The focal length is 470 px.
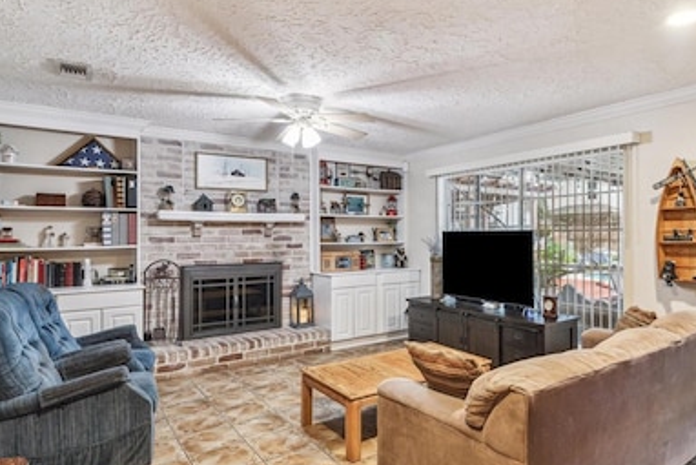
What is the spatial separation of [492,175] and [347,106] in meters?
1.88

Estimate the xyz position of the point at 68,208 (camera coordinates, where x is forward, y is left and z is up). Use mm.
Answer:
(4463, 2376, 209)

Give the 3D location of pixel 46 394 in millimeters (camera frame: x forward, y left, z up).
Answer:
(2584, 1474, -808)

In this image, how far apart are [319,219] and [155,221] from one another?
1766 millimetres

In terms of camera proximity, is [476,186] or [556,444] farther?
[476,186]

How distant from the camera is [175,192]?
16.7 feet

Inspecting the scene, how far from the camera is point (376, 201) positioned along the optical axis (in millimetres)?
6348

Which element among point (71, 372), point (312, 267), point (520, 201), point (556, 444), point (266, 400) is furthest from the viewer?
point (312, 267)

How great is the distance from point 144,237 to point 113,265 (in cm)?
37

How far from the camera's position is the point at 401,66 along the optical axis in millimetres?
2976

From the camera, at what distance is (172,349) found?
15.2ft

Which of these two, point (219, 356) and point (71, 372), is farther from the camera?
point (219, 356)

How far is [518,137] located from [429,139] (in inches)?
40.0

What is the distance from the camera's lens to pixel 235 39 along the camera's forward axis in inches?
104

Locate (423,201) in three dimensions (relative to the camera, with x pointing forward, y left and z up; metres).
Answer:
(5.97, -1.01, 0.40)

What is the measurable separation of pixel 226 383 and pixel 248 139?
2.55 meters

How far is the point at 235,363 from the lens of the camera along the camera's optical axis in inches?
190

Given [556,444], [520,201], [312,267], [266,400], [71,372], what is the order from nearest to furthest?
1. [556,444]
2. [71,372]
3. [266,400]
4. [520,201]
5. [312,267]

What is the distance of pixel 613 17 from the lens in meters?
2.20

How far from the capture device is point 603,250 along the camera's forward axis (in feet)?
12.4

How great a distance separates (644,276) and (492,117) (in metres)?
1.85

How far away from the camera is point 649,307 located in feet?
11.2
